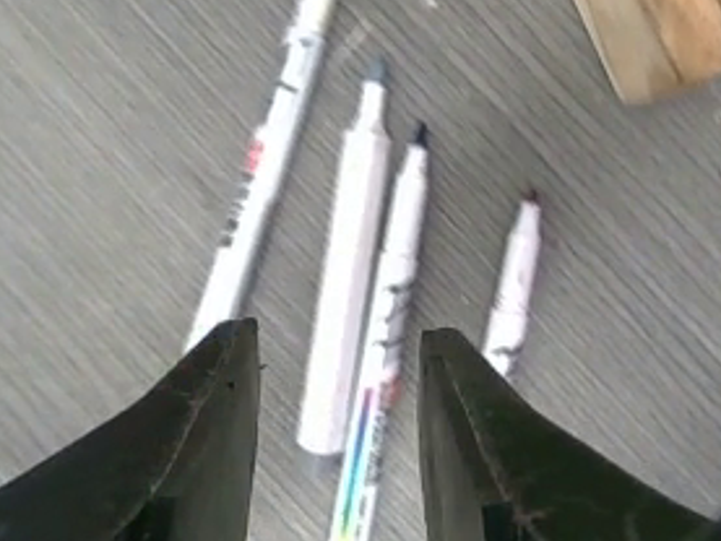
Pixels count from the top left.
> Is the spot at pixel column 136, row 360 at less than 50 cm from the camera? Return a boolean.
true
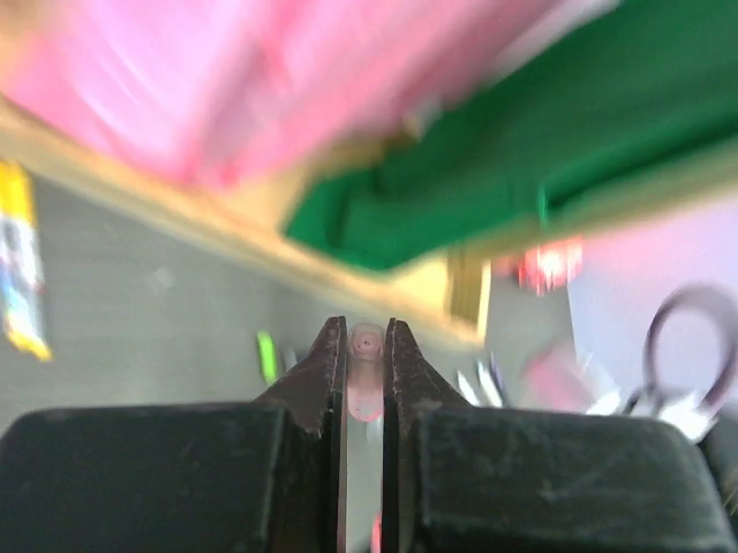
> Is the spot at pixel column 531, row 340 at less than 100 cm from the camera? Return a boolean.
true
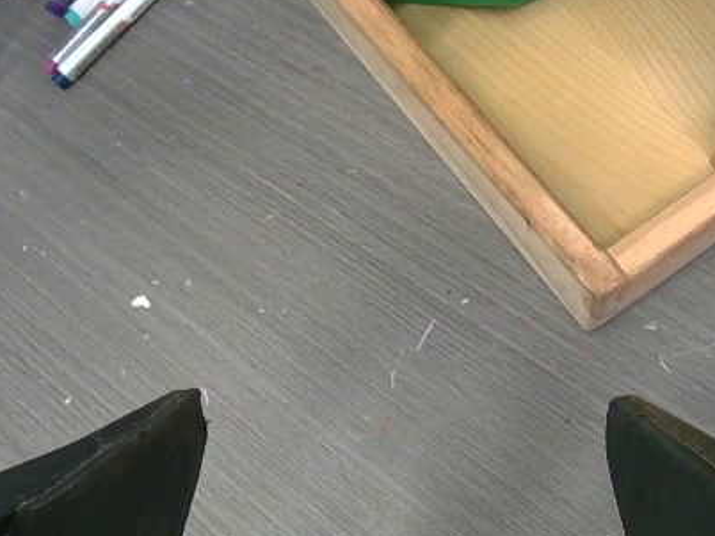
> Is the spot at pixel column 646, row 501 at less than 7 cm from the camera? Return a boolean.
false
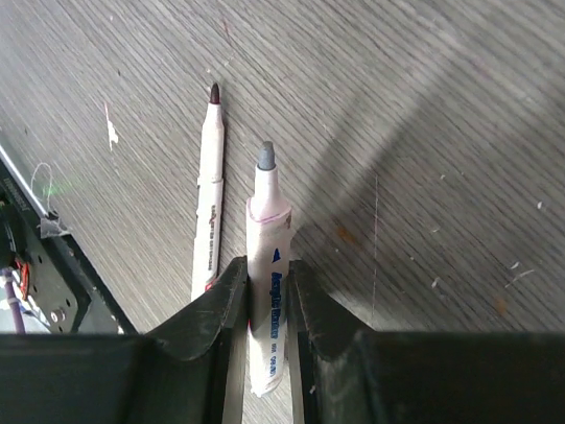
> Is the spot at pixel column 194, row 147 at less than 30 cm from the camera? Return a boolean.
true
